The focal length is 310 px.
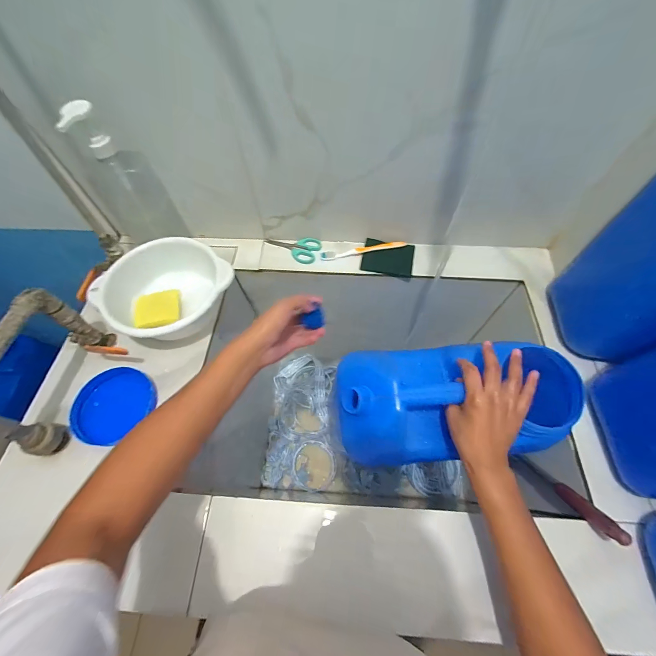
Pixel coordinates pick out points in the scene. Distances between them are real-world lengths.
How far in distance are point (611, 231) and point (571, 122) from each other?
20.7 cm

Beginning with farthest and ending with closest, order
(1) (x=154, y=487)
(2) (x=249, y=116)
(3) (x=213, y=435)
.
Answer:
(3) (x=213, y=435) → (2) (x=249, y=116) → (1) (x=154, y=487)

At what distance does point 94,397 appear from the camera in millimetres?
500

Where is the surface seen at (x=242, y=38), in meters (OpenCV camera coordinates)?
(-0.110, -0.371, 0.398)

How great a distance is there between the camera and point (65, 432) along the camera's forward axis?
1.557ft

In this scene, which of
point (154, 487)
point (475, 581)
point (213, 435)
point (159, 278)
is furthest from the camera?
point (213, 435)

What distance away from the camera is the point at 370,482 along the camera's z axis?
774 millimetres

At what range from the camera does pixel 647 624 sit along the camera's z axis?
1.232 feet

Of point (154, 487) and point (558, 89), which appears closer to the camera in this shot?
point (154, 487)

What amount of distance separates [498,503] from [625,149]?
1.806ft

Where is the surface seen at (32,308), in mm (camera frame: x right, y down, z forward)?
(-404, -27, 425)

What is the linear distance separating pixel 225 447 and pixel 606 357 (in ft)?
2.58

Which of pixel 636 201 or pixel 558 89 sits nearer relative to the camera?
pixel 636 201

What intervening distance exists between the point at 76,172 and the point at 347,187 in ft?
1.63

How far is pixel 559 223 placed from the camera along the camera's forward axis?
1.882 feet

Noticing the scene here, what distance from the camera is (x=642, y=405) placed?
1.360 ft

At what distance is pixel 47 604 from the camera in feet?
0.63

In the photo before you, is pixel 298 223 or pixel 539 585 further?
pixel 298 223

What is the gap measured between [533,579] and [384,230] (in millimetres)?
567

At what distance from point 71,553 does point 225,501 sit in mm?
223

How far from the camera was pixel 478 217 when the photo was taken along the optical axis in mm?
649

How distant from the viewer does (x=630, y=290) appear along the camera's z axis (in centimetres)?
42.3

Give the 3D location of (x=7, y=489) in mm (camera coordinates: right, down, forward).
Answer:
(-445, 225, 431)
